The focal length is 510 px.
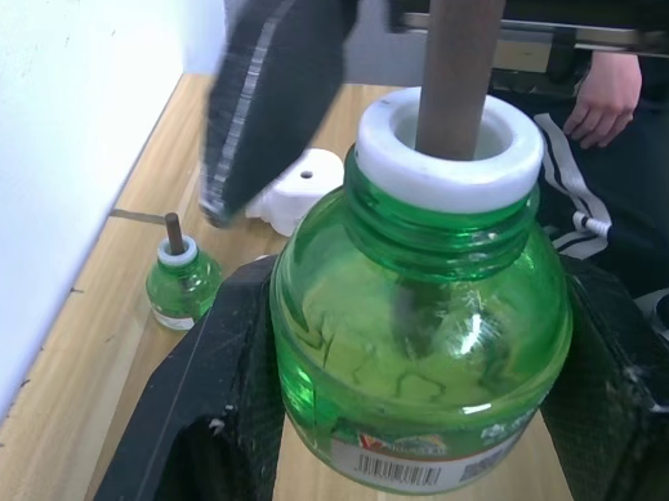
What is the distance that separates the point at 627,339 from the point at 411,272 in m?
0.03

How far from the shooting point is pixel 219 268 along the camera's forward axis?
31.1 centimetres

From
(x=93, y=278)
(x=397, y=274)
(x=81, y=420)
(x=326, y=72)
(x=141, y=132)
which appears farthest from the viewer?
(x=141, y=132)

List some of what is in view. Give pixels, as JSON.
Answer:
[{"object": "mosquito repellent heater", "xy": [298, 189]}]

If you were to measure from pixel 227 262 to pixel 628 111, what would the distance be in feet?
1.74

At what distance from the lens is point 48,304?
12.61 inches

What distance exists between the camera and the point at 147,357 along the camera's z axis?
29.2 centimetres

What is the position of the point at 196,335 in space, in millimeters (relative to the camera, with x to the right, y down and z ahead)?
(-18, 11, 69)

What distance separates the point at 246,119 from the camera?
68 mm

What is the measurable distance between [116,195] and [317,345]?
38.3 centimetres

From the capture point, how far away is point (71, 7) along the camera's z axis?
326 millimetres

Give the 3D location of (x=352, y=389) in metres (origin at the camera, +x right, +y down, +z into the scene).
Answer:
(0.002, 0.017, 0.064)

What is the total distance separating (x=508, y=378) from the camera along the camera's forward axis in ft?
0.21

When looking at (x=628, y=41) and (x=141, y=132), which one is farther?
(x=141, y=132)

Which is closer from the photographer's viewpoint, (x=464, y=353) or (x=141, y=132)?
(x=464, y=353)

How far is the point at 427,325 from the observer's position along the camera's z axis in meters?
0.06

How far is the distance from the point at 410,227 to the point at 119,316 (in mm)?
295

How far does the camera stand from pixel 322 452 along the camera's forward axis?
7.4 centimetres
